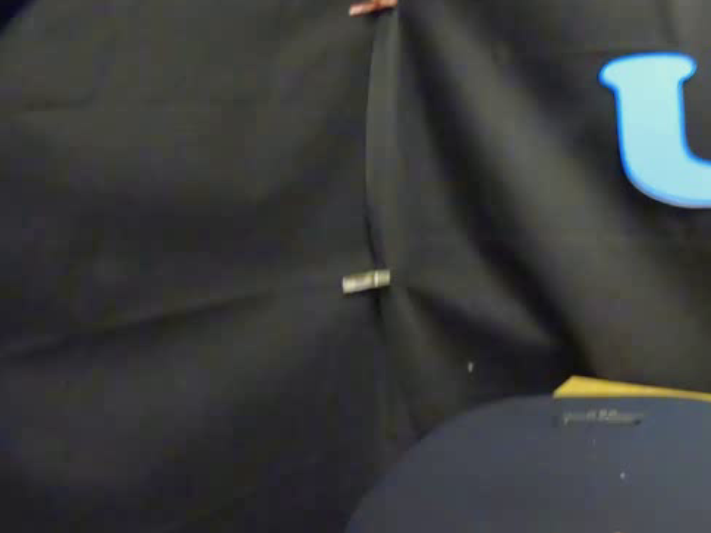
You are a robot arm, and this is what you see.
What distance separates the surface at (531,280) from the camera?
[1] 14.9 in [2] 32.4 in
2
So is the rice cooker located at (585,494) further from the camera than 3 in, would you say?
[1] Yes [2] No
1
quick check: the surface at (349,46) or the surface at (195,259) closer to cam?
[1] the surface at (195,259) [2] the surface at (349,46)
1
